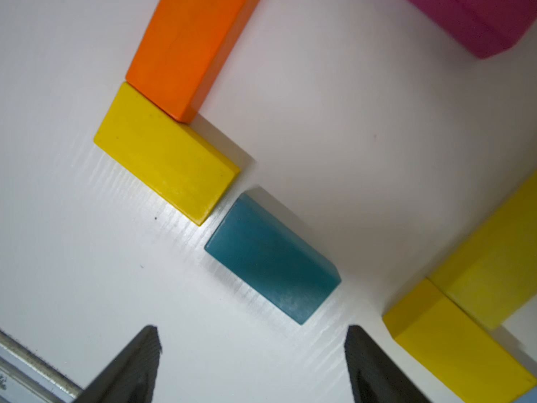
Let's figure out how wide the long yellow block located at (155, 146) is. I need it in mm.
31 mm

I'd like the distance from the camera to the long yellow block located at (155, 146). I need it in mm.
106 mm

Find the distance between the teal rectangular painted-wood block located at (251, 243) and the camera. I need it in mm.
110 mm

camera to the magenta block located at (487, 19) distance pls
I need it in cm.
8 cm

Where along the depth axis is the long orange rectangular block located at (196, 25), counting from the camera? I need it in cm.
10 cm

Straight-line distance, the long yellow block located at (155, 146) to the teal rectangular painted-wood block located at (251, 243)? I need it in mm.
59 mm

